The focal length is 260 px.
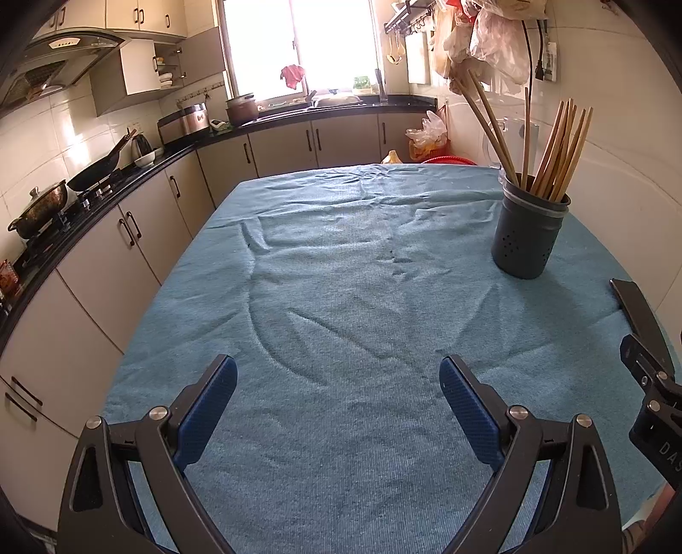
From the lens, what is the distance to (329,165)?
1.409m

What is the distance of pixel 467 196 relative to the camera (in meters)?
0.400

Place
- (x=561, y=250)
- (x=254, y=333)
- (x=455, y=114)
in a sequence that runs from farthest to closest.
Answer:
(x=455, y=114) → (x=561, y=250) → (x=254, y=333)

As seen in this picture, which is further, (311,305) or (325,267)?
(325,267)

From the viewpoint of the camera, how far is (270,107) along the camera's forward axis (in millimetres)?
1604

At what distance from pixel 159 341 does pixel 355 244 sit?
0.255 m

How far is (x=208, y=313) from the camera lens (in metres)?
0.255

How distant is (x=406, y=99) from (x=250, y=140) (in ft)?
3.498

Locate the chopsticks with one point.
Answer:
(559, 154)

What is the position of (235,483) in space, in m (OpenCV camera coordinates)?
(-0.071, 0.135, 0.130)

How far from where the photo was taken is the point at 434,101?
3.702ft

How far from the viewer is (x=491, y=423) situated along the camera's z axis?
2.50 inches

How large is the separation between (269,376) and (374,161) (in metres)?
1.454

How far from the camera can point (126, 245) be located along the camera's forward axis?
77.9 centimetres

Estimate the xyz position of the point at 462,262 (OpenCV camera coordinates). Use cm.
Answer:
(14.2, -2.5, 27.8)

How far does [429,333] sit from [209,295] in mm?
237

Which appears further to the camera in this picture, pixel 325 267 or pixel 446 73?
pixel 446 73

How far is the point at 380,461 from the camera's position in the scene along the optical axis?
14.0cm
